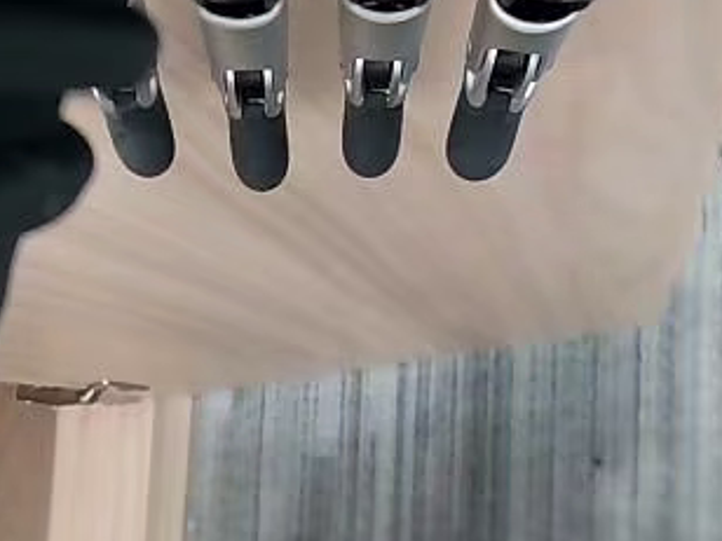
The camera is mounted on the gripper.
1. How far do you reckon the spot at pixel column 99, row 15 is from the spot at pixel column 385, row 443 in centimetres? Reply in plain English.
Measured in 3D, the distance from the spot at pixel column 99, row 15 to the spot at pixel column 385, row 443 is 61.7 cm.
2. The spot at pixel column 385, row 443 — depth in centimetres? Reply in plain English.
The image puts the spot at pixel column 385, row 443 at a depth of 65.1 cm.
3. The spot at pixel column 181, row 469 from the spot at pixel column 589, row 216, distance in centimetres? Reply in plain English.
Measured in 3D, the distance from the spot at pixel column 181, row 469 to the spot at pixel column 589, row 216 is 49.2 cm.
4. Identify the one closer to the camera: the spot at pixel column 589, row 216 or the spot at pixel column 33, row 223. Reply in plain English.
In the depth comparison of the spot at pixel column 589, row 216 and the spot at pixel column 33, row 223, the closer one is the spot at pixel column 33, row 223.
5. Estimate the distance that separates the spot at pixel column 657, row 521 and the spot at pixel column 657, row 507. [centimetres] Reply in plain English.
Straight-line distance, the spot at pixel column 657, row 521 to the spot at pixel column 657, row 507: 1.0 cm.
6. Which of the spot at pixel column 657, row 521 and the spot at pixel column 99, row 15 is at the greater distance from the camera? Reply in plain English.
From the camera's viewpoint, the farther of the spot at pixel column 657, row 521 and the spot at pixel column 99, row 15 is the spot at pixel column 657, row 521.
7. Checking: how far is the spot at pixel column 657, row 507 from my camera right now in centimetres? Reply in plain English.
The image puts the spot at pixel column 657, row 507 at a depth of 59.0 cm.
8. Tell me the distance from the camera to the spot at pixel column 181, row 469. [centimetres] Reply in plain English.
Seen from the camera, the spot at pixel column 181, row 469 lies at a depth of 68.1 cm.
